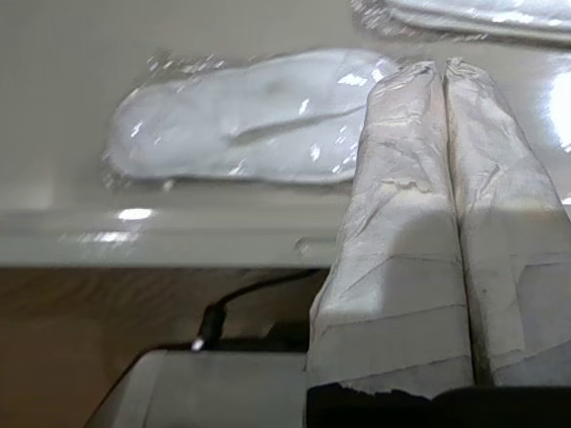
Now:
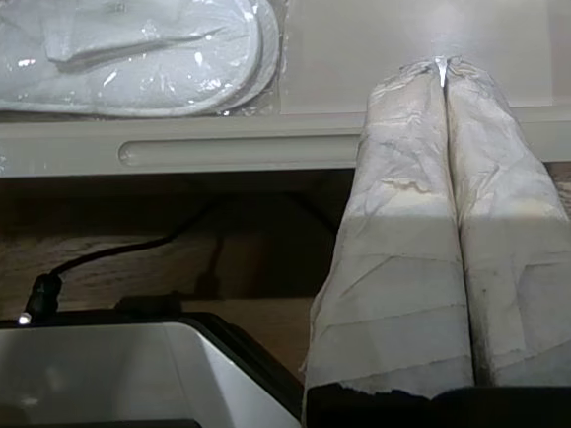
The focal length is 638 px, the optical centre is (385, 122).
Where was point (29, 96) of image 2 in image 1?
[206, 165]
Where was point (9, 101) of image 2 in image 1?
[190, 169]
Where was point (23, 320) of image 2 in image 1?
[197, 345]
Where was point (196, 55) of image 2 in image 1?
[344, 128]
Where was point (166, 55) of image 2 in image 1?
[318, 129]
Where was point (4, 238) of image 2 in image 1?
hidden
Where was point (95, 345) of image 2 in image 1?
[257, 372]
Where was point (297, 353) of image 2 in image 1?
hidden
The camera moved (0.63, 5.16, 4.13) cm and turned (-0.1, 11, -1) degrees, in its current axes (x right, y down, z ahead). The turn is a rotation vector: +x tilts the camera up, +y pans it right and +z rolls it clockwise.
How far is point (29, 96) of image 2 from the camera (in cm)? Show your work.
In image 1: (206, 165)
Lens distortion: small
Without the rotation = (206, 165) rotated by (0.1, -11, 1) degrees = (64, 163)
Parallax in y = 163 - 96 = 67 px
Pixels from centre = 163 - 122 = 41 px
Depth = (focal length * move down - pixels from centre * move ahead) / parallax = (638 * 5.16 - 41 * 4.13) / 67 = (3292.08 - 169.33) / 67 = 3122.75 / 67 = 46.6 cm
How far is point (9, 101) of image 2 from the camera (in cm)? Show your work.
In image 1: (190, 169)
Lens distortion: small
Without the rotation = (190, 169) rotated by (0.1, -11, 1) degrees = (45, 167)
Parallax in y = 167 - 101 = 66 px
Pixels from centre = 167 - 122 = 45 px
Depth = (focal length * move down - pixels from centre * move ahead) / parallax = (638 * 5.16 - 45 * 4.13) / 66 = (3292.08 - 185.85) / 66 = 3106.23 / 66 = 47.1 cm
